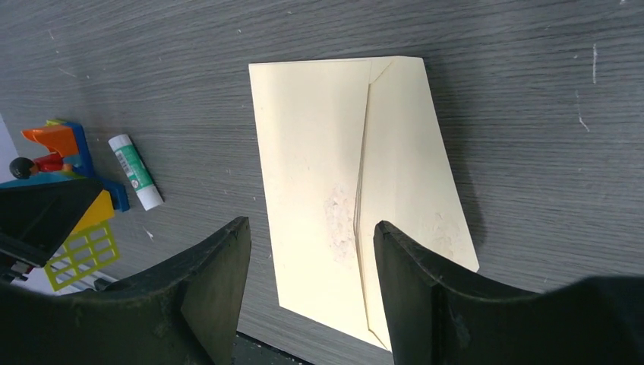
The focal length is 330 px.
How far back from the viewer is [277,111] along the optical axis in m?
0.237

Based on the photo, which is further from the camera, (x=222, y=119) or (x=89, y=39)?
(x=89, y=39)

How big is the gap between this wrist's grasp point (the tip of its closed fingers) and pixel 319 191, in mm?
93

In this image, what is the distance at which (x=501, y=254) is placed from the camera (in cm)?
19.2

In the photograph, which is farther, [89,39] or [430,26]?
[89,39]

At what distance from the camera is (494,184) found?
0.594 feet

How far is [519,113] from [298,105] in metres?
0.132

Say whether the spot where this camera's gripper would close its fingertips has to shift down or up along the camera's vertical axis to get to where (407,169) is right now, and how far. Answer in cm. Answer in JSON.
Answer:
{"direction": "up", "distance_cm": 2.9}

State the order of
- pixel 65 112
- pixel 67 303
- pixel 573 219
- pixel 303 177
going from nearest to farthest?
pixel 67 303, pixel 573 219, pixel 303 177, pixel 65 112

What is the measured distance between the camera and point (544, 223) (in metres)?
0.175

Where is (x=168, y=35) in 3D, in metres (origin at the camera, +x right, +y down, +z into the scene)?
(-0.122, -0.124, 0.267)

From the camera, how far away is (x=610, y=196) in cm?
15.6

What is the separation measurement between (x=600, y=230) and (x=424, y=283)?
14.4cm

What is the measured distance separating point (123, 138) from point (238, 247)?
28.3cm

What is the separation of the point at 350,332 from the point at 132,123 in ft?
0.966

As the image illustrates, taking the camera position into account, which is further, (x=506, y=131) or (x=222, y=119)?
(x=222, y=119)

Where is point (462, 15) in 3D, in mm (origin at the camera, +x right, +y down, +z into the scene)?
(71, -85, 161)

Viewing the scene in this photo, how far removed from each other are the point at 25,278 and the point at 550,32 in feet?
1.200

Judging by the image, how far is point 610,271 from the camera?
0.167 meters

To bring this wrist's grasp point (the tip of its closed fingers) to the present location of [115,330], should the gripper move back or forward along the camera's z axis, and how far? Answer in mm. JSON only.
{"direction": "back", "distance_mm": 98}

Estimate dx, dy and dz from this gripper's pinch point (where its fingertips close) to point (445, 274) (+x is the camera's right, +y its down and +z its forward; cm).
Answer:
(3.5, 0.4, -6.7)

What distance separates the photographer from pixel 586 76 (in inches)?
5.73

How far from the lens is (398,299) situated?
0.341 feet

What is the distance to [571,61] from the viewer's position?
146mm

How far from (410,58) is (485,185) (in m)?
0.082

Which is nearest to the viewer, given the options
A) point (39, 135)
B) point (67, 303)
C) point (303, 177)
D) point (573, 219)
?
point (67, 303)

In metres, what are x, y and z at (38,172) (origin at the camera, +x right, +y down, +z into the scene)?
(-0.320, -0.016, 0.371)
